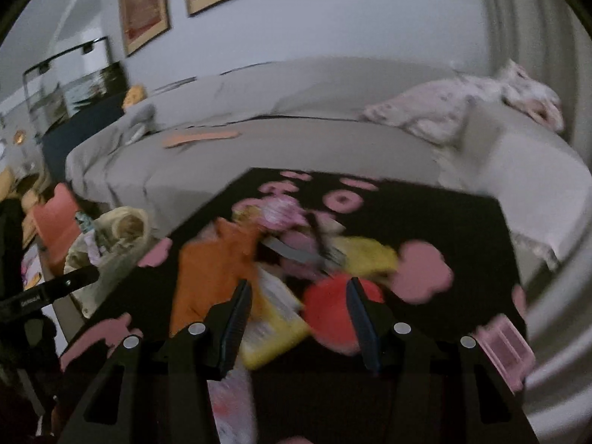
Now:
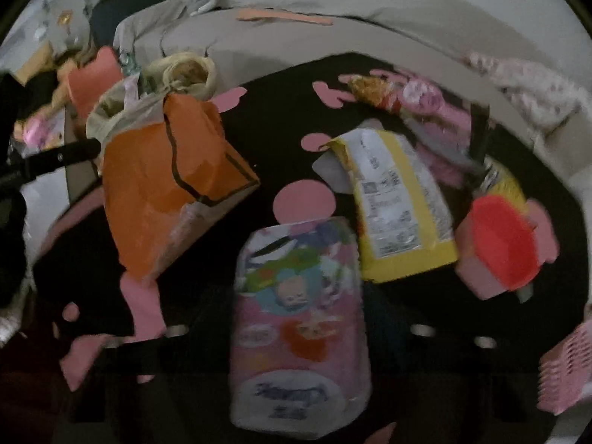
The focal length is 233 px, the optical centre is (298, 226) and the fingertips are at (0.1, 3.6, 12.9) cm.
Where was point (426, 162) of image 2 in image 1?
[288, 268]
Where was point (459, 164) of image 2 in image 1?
[308, 262]
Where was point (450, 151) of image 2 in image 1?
[303, 254]
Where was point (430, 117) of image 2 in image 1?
[289, 228]
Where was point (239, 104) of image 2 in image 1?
[167, 257]
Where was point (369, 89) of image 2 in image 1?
[246, 219]
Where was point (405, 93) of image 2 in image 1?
[267, 215]
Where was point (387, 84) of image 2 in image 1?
[258, 208]
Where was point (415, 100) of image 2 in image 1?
[275, 218]
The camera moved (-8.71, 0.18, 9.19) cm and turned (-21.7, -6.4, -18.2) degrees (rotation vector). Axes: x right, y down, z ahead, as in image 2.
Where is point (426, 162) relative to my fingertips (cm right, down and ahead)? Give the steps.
Match in image 1: (288, 268)
Lens distortion: too large to triangulate
Depth by eye ~ 16.6 cm
Right of the camera ~ 10.6 cm
Down from the camera ~ -5.3 cm
Offset = (right, down, depth) - fingertips = (10.6, -5.3, 16.6) - (0.1, 3.6, 12.9) = (10.5, -8.9, 3.7) cm
Between the fingers? no
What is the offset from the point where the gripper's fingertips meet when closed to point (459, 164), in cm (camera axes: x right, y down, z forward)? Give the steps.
Match in image 1: (308, 262)
Lens distortion: too large to triangulate
Depth by eye ~ 14.6 cm
Right of the camera ~ 12.7 cm
Down from the camera ~ -4.8 cm
Offset = (right, down, depth) - fingertips = (12.7, -4.8, 14.6) - (0.1, 3.6, 12.9) = (12.6, -8.4, 1.7) cm
Between the fingers? no
